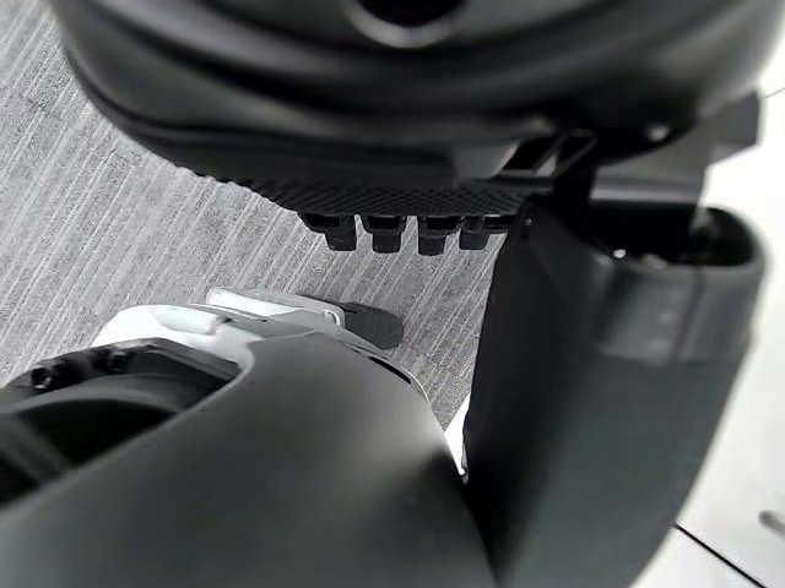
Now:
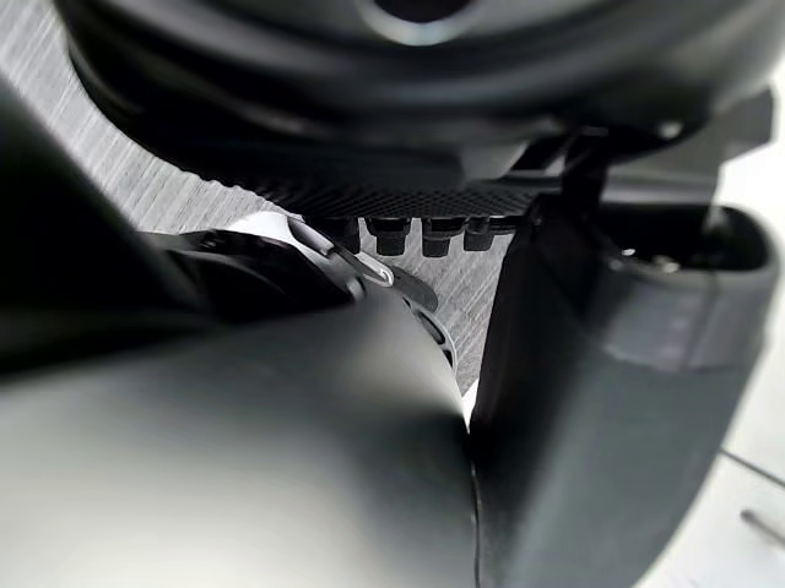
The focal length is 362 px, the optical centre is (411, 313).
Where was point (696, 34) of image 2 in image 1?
on the gripper
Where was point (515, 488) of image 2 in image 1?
on the gripper
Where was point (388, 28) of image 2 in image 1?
moved
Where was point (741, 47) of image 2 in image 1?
on the gripper
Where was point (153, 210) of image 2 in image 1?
[106, 287]
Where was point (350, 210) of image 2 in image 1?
on the gripper
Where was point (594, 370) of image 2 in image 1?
on the gripper
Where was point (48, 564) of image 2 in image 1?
out of view
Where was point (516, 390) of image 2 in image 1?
on the gripper
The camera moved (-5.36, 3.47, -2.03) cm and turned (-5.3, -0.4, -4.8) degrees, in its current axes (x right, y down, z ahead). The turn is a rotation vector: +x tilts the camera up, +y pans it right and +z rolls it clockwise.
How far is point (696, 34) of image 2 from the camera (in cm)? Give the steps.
Match in image 1: it moves with the camera, so can't triangulate
Depth ≈ 3.3 cm
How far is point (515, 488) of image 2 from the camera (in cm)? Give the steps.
Match in image 1: it moves with the camera, so can't triangulate
Depth ≈ 5.6 cm
